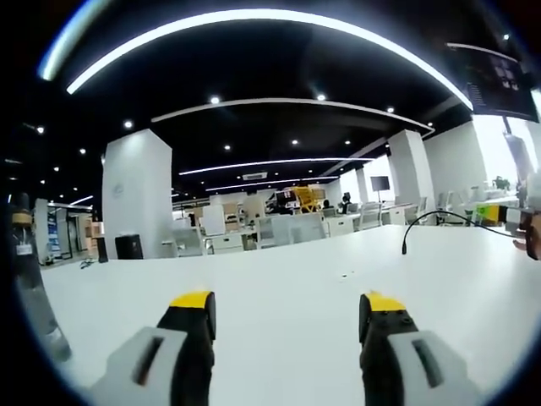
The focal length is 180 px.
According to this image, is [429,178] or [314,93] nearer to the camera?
[314,93]

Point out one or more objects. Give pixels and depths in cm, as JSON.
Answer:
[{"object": "white pillar", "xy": [135, 194], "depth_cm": 187.6}]

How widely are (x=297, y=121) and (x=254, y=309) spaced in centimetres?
379.9

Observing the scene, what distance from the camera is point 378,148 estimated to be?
199.32 inches

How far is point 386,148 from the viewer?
16.162ft

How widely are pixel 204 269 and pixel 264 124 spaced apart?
136.99 inches

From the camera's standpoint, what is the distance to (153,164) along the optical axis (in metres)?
2.210

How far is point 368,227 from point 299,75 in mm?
2548

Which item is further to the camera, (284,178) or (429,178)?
(284,178)

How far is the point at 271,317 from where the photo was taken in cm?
27.4

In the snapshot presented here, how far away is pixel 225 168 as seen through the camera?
192.55 inches

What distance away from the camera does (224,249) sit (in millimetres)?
2135

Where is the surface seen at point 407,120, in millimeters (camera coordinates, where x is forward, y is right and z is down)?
(2877, 2723, -1931)

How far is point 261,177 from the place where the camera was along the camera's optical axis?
5321mm

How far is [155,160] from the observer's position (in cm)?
228.9

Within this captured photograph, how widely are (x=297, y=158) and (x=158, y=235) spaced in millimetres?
4158

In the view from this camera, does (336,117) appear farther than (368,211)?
Yes

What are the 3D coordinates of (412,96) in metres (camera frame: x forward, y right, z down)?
(2.308, 2.558, -2.230)
